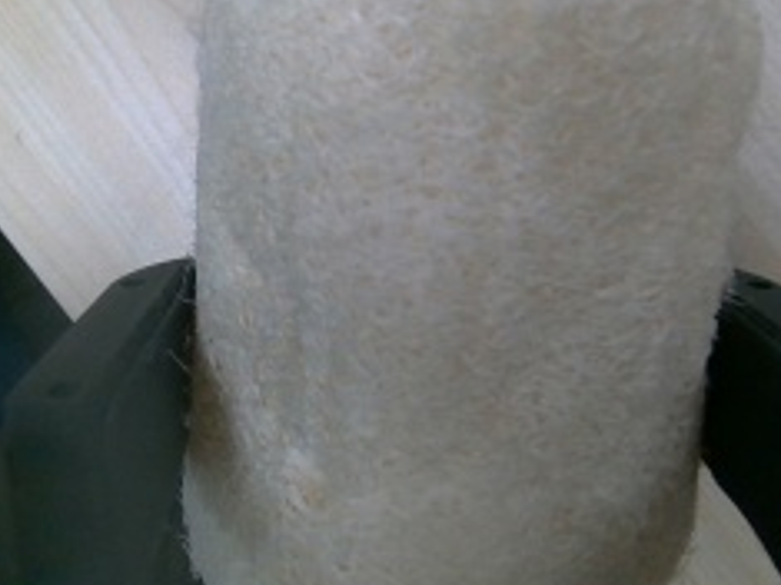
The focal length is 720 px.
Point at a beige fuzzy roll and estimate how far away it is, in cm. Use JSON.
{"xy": [466, 264], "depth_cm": 6.6}
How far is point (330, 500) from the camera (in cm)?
7.4
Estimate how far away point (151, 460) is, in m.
0.079
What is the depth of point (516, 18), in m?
0.060
